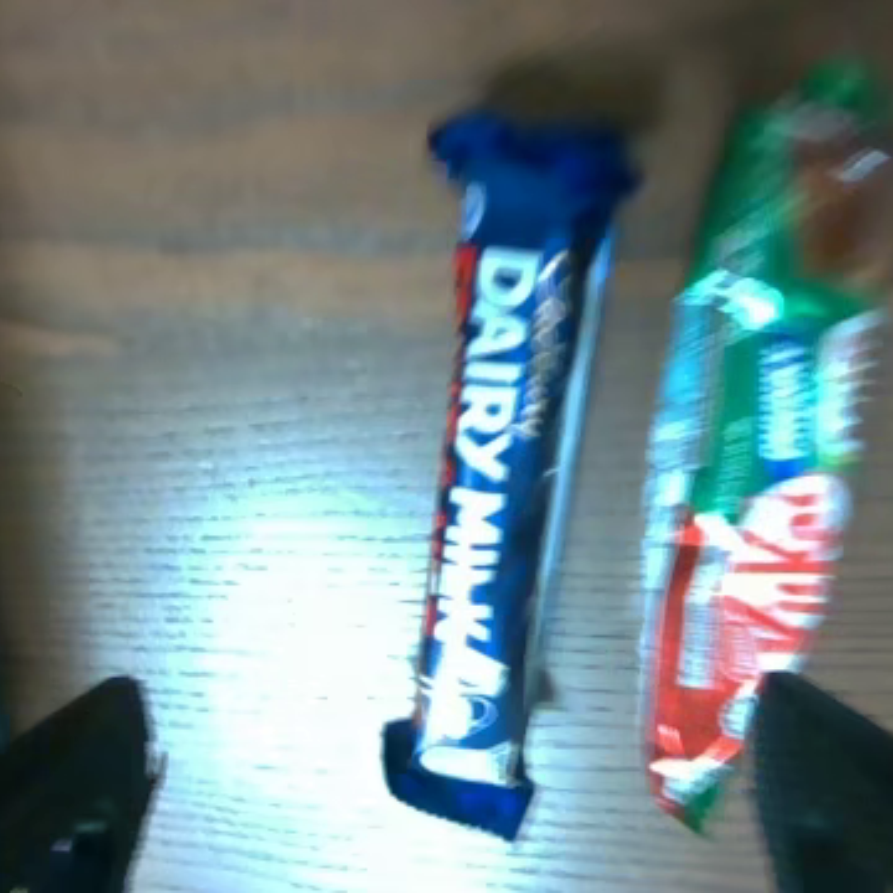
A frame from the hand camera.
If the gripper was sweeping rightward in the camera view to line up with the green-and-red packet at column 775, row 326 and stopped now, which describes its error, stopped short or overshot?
stopped short
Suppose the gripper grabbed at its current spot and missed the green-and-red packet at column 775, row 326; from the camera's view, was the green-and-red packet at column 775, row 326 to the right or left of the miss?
right
